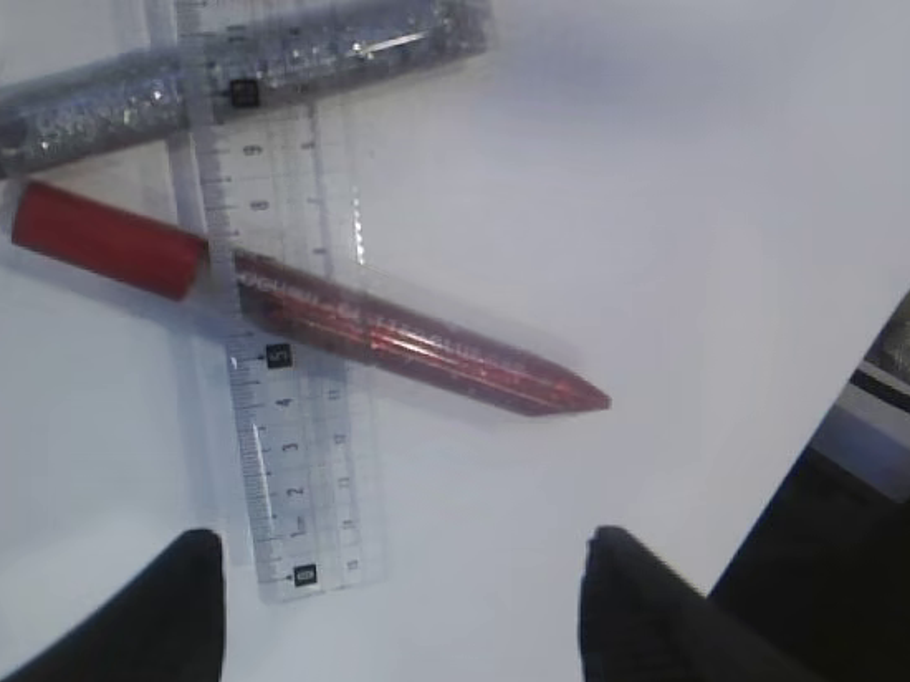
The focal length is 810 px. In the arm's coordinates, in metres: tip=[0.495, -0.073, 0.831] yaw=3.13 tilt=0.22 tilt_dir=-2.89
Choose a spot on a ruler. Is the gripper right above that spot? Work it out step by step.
Ruler: pixel (282, 416)
Spot straight below the gripper: (337, 422)
Gap right in the picture: about -0.012 m
Gap up in the picture: about 0.003 m
Picture right, in the arm's axes = (cos(yaw), sin(yaw)) = (cos(3.13), sin(3.13)) = (-1.000, 0.012)
Picture up, in the arm's axes = (-sin(yaw), cos(yaw)) = (-0.012, -1.000)
Move = gap right * picture right + gap up * picture up = -0.012 * (-1.000, 0.012) + 0.003 * (-0.012, -1.000) = (0.012, -0.003) m
Goal = tip + move = (0.495, -0.073) + (0.012, -0.003) = (0.507, -0.076) m
Distance to move = sqrt(0.012^2 + (-0.003)^2) = 0.012 m
Lined up (within 0.02 m)? 0.012 < 0.02, so yes
